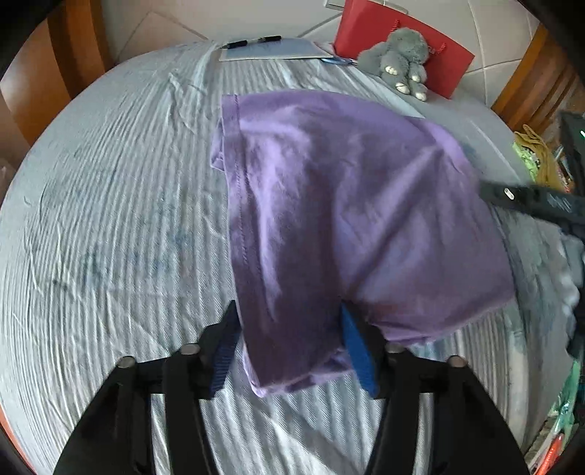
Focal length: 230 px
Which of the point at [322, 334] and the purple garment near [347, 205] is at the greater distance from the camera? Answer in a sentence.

It's the purple garment near [347, 205].

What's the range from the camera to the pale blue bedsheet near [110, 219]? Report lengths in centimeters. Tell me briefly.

Close to 14.3 centimetres.

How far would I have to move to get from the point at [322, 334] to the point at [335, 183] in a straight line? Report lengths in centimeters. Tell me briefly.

About 9.5 centimetres.

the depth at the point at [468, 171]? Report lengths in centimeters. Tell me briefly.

18.2 centimetres or so.

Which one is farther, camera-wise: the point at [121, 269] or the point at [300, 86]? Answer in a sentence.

The point at [300, 86] is further.

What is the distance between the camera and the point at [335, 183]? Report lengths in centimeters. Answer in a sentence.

I'd estimate 14.4 centimetres.

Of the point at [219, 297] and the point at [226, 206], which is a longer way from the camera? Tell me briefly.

the point at [226, 206]

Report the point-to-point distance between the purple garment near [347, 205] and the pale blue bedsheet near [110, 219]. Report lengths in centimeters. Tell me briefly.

18.9 centimetres

